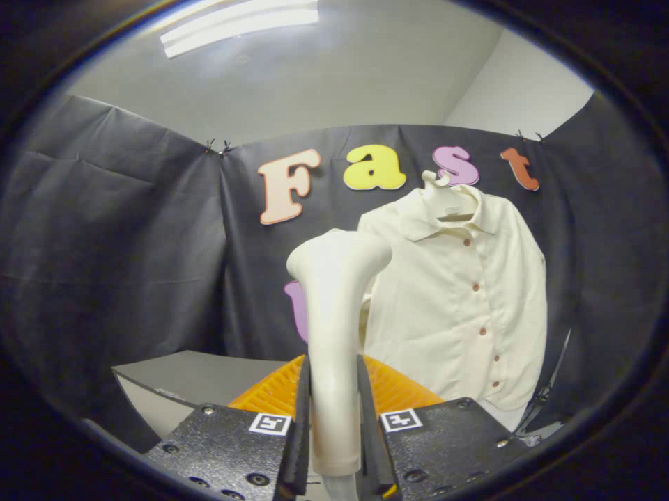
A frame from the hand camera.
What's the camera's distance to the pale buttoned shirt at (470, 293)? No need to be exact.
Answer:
36 centimeters
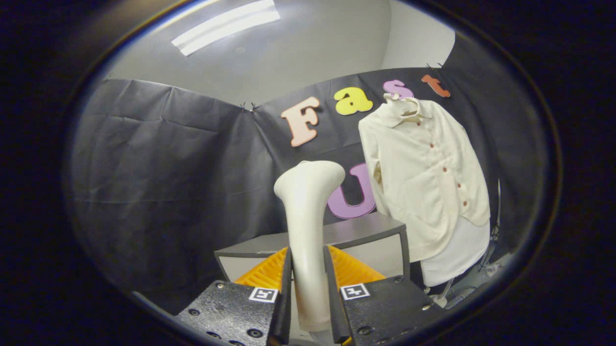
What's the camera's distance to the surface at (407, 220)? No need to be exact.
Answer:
37 centimeters
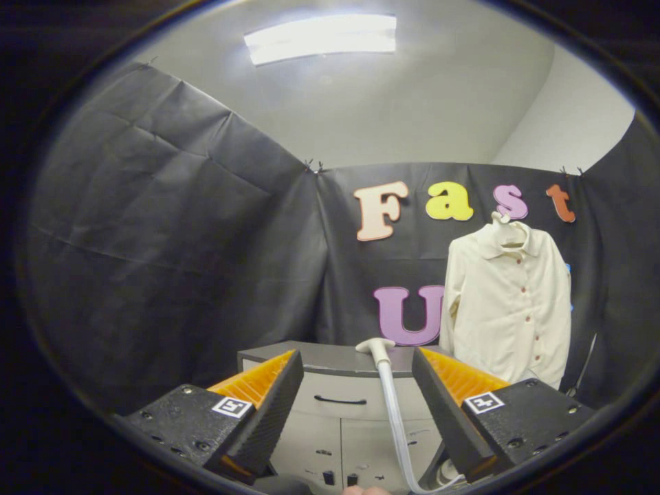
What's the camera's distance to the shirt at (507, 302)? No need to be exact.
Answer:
44 centimeters
